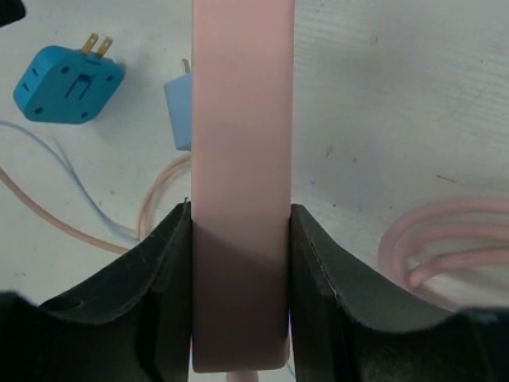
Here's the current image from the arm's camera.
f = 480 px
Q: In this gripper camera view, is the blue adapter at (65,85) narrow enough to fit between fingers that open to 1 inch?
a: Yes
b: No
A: b
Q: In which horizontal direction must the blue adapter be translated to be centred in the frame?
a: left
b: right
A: b
